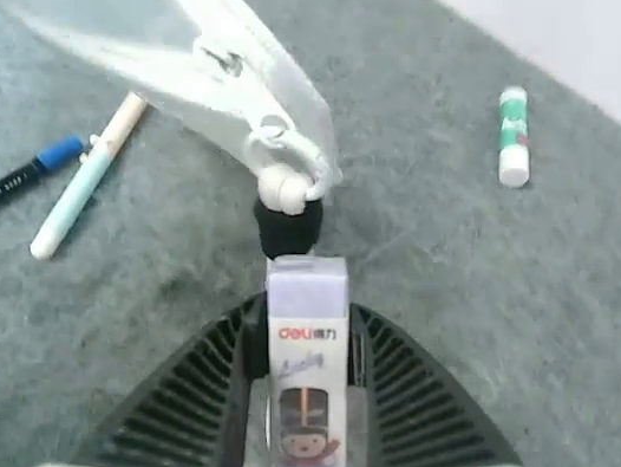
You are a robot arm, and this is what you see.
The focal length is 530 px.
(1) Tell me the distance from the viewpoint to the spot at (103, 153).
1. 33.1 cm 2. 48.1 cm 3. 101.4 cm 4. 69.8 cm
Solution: 1. 33.1 cm
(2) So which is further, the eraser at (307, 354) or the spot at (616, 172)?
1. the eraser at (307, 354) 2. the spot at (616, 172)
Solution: 2. the spot at (616, 172)
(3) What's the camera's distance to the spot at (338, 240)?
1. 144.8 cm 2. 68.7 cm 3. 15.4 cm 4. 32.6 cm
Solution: 4. 32.6 cm
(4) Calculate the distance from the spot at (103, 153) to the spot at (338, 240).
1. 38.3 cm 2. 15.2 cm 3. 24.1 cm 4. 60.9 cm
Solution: 2. 15.2 cm
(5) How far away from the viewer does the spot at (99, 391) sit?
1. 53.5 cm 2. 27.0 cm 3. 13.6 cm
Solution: 2. 27.0 cm
